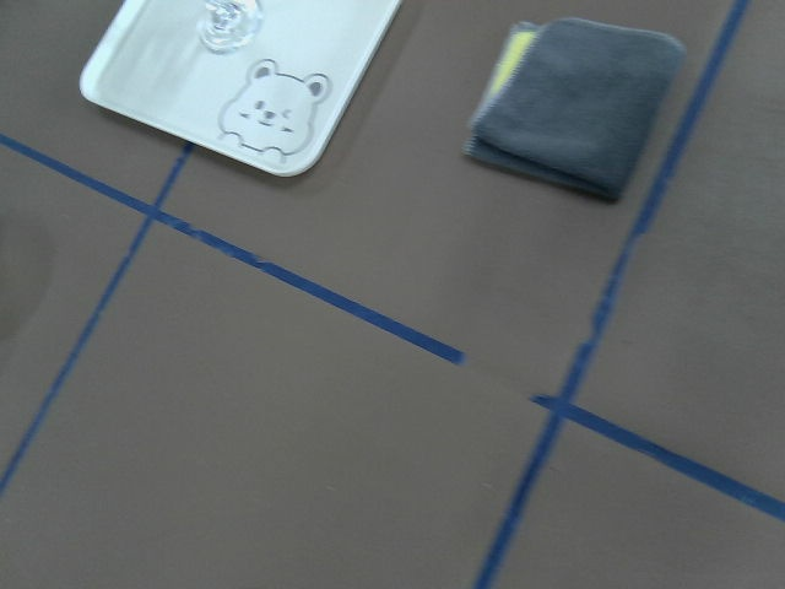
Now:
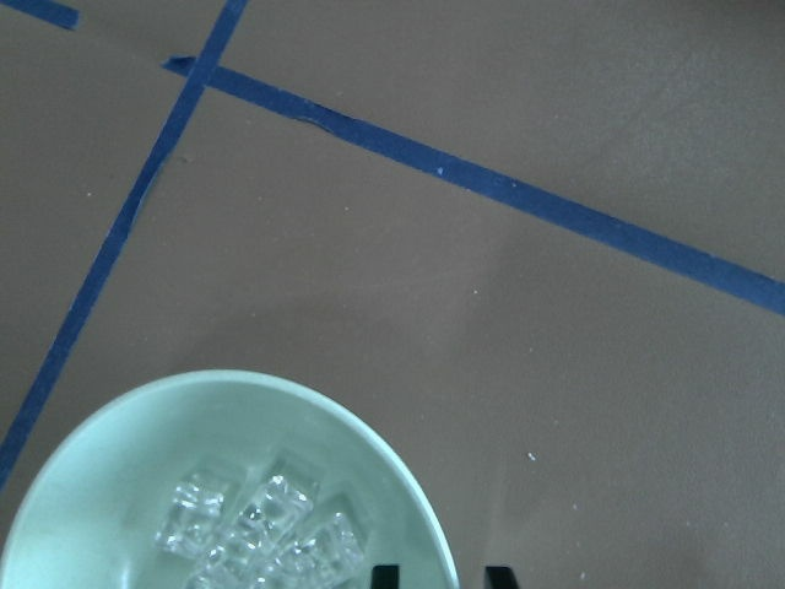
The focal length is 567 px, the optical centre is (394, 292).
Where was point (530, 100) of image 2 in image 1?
out of view
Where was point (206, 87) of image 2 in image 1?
[563, 418]
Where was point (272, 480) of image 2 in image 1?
out of view
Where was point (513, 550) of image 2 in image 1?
out of view
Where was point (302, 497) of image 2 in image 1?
out of view
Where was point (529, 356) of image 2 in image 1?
out of view
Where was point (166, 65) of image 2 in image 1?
[530, 398]
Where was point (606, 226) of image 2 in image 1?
out of view
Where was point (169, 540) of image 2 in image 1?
out of view
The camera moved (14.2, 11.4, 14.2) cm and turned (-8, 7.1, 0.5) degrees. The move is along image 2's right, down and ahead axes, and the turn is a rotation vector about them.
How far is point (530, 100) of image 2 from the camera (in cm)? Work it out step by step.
In image 1: out of view, so can't triangulate
Estimated depth ≈ 21.0 cm
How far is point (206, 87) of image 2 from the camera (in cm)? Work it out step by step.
In image 1: (563, 418)
Lens distortion: small
Without the rotation = (563, 418) rotated by (8, -7.1, -0.5) degrees = (487, 333)
Shift in x = 487 - 206 = 281 px
Pixels from centre = 487 - 394 = 93 px
Depth = (focal length × move right - pixels from centre × move ahead) / shift = (567 × 14.2 - 93 × 14.2) / 281 = (8051.4 - 1320.6) / 281 = 6730.8 / 281 = 24.0 cm
